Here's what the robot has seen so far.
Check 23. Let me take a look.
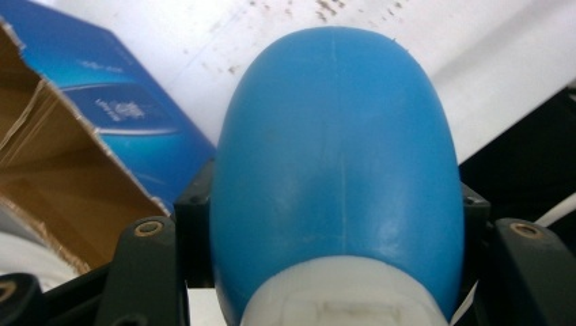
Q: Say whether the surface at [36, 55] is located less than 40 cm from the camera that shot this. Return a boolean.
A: True
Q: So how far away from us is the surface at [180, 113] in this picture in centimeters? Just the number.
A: 34.4
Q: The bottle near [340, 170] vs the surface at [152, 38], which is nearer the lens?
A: bottle near [340, 170]
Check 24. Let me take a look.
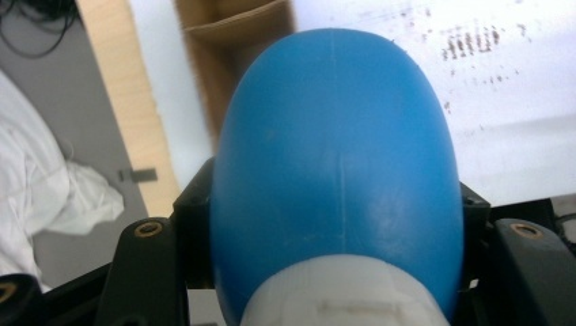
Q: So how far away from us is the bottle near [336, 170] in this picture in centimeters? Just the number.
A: 6.4
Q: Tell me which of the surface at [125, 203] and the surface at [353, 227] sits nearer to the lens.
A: surface at [353, 227]
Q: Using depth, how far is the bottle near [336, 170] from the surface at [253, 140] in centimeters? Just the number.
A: 2.1
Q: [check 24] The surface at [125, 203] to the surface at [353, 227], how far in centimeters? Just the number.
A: 132.1
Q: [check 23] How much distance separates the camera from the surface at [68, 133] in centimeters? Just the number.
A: 26.5
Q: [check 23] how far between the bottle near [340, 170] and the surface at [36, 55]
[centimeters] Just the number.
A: 24.7
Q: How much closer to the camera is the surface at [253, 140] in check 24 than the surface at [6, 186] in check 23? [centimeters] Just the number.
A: 15.8
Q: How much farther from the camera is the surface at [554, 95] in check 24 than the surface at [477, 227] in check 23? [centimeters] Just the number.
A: 32.0
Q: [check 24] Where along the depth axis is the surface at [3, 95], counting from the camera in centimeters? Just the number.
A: 117.0
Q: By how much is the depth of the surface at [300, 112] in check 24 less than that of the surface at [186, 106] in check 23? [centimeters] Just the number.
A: 28.8
